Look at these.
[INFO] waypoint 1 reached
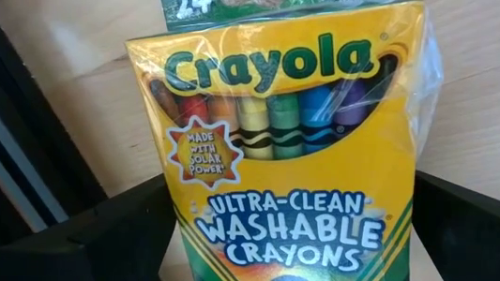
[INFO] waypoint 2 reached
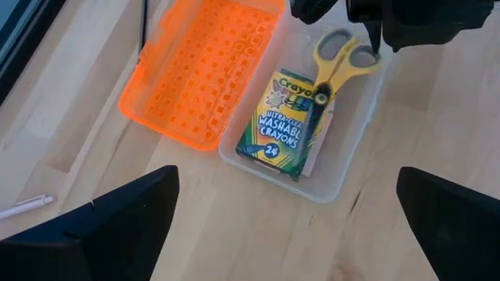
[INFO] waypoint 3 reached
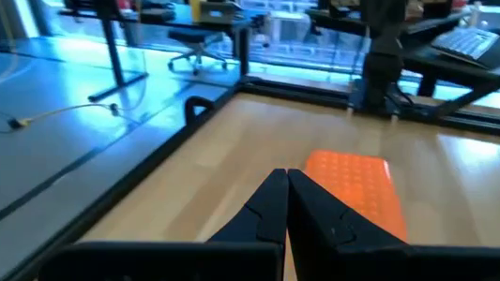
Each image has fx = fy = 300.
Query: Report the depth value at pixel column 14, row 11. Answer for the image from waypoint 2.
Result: The camera is 0.440 m from pixel column 14, row 11.
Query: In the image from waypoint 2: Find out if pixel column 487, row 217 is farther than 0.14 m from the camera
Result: Nope
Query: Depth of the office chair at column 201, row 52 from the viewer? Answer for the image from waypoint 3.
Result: Maybe 3.776 m.
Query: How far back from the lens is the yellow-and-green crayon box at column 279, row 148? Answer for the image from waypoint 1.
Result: Close to 0.080 m.
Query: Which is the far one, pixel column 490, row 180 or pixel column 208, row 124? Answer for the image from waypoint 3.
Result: Pixel column 208, row 124 is the farther one.
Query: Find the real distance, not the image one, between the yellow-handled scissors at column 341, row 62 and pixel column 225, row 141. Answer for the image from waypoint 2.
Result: The distance is about 0.157 m.
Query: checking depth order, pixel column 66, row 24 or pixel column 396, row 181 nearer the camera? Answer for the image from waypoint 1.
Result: Pixel column 396, row 181 sits closer.
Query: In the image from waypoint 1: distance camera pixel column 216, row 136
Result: Pixel column 216, row 136 sits about 0.082 m away.
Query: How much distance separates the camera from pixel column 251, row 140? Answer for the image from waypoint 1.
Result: Maybe 0.081 m.
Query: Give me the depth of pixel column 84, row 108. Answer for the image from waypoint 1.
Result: 0.130 m from the camera.
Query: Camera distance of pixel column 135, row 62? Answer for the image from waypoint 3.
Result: Maybe 3.844 m.
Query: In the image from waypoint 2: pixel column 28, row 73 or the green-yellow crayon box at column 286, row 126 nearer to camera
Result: It looks like the green-yellow crayon box at column 286, row 126 is nearer.
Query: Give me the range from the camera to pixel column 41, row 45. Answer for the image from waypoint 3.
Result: I'd say 4.332 m.
